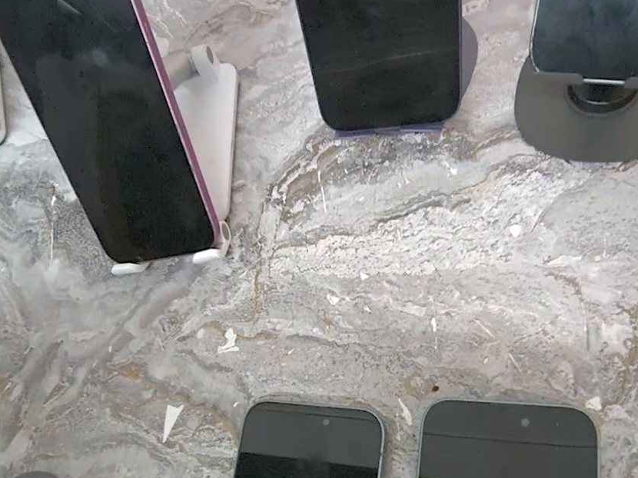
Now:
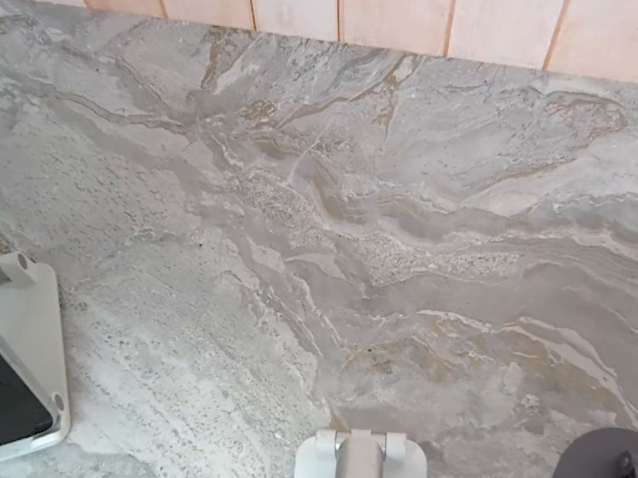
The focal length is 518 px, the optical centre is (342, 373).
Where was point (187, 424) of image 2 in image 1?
hidden
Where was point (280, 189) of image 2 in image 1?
out of view
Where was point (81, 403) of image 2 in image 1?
[14, 118]
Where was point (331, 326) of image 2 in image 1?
[179, 16]
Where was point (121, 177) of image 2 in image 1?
out of view
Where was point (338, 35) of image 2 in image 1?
out of view
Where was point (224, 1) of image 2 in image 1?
out of view
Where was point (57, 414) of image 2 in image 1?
out of view
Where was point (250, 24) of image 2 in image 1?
out of view
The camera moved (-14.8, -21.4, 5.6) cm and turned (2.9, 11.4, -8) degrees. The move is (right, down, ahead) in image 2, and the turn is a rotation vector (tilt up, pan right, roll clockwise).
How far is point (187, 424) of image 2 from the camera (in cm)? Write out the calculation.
Same point in image 1: hidden, so can't triangulate
Depth ≈ 28.1 cm
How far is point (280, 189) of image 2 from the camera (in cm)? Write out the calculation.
Same point in image 1: out of view, so can't triangulate
Depth ≈ 33.4 cm
